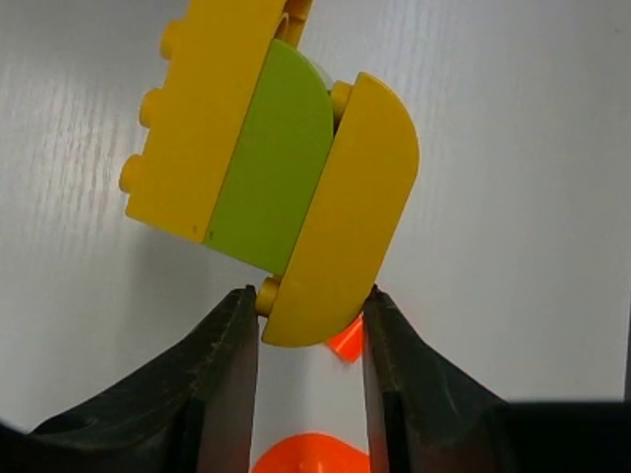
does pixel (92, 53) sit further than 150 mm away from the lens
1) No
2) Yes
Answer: 2)
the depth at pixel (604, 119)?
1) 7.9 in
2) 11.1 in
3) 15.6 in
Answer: 2)
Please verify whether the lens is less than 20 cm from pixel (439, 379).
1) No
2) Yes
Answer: 2)
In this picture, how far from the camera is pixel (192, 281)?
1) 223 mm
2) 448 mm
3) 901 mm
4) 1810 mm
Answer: 1)
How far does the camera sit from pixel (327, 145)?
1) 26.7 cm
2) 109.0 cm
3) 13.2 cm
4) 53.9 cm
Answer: 3)
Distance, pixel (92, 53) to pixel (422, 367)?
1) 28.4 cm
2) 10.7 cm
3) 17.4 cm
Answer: 3)
